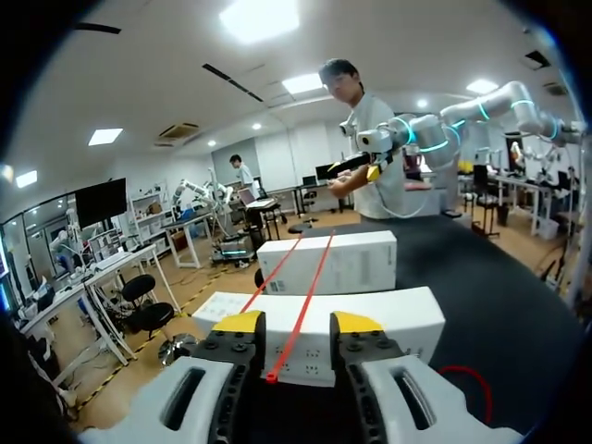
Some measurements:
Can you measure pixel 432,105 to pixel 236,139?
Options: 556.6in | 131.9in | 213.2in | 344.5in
213.2in
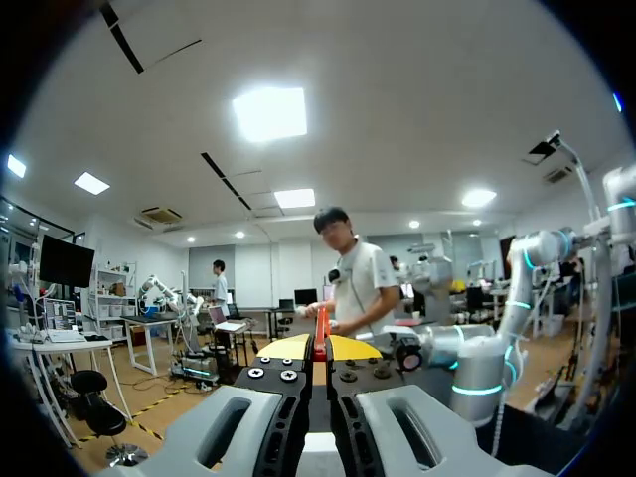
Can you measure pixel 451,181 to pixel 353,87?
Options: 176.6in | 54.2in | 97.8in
97.8in
